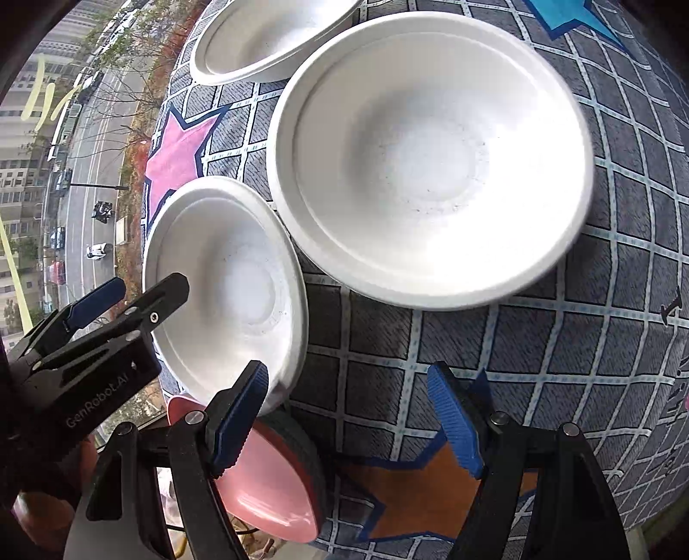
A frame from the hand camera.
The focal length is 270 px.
I need to know: is the spot at column 212, row 96 over 10 centimeters from the camera? Answer yes or no.
=> Yes
Please estimate how far the spot at column 542, row 418 lies from the spot at column 520, row 375. (Unit: centimetres)
=> 4.5 centimeters
The spot at column 381, row 191 is it farther from camera than the spot at column 408, row 342? Answer yes or no.
=> No
How do the spot at column 161, row 263 and the spot at column 302, row 135 compare, which is closer to the camera?
=> The spot at column 302, row 135
distance camera the spot at column 542, row 418
(Unit: centimetres)
=> 13.6 centimeters
